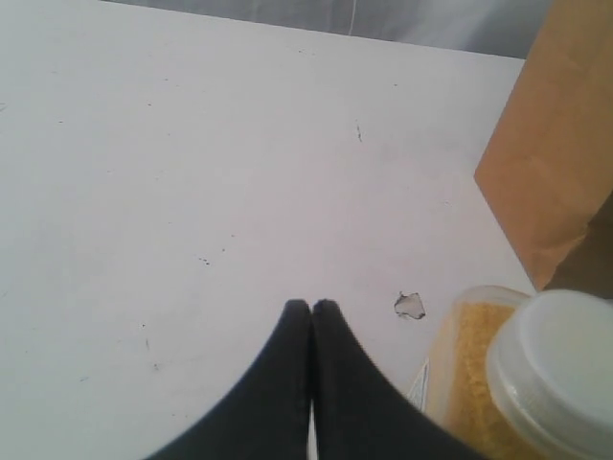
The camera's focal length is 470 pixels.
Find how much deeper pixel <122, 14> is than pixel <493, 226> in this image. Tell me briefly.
That's about 241 mm.
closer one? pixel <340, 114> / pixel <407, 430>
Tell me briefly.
The nearer one is pixel <407, 430>.
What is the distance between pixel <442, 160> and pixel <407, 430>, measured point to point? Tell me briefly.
The distance is about 419 mm.
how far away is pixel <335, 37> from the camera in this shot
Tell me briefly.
Its depth is about 672 mm.
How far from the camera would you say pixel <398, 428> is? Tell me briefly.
It's about 66 mm away.
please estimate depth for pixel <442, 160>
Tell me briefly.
Looks like 459 mm.
